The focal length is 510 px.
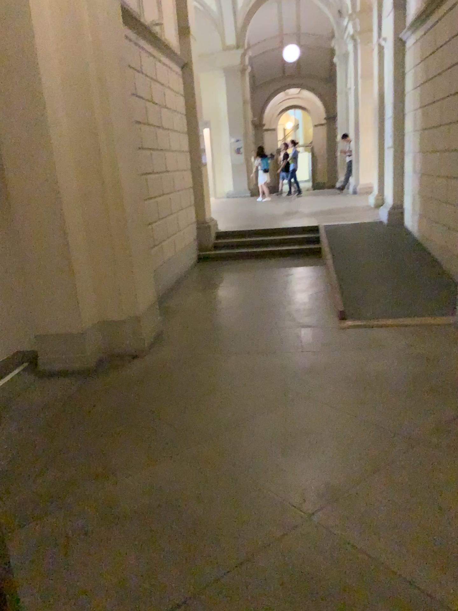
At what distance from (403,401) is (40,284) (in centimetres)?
278

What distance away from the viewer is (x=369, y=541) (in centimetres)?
202

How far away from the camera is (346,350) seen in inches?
157

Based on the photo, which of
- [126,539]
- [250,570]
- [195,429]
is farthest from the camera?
[195,429]

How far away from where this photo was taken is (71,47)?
11.8ft

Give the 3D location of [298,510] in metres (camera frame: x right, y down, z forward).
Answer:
(0.31, 0.93, 2.23)

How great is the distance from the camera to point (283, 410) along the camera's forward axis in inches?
123

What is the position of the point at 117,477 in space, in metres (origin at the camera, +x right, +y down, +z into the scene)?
(-0.56, 0.91, 2.57)

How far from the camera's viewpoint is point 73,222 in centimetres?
375

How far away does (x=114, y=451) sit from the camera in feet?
9.26

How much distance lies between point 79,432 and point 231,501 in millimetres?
1183

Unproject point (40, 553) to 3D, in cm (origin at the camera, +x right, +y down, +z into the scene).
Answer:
(-77, 105, 208)

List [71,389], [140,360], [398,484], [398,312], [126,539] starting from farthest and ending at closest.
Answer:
[398,312]
[140,360]
[71,389]
[398,484]
[126,539]

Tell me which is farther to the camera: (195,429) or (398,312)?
(398,312)

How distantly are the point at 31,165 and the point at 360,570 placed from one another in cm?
322

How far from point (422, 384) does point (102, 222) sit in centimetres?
263

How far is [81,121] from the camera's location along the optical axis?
3.73m

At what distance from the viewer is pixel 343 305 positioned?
16.2ft

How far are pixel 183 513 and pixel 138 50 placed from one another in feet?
12.7

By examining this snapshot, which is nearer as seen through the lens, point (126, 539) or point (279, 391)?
point (126, 539)

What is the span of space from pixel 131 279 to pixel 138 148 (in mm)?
1204

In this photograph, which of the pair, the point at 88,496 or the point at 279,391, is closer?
the point at 88,496

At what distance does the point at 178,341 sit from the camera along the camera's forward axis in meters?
4.50
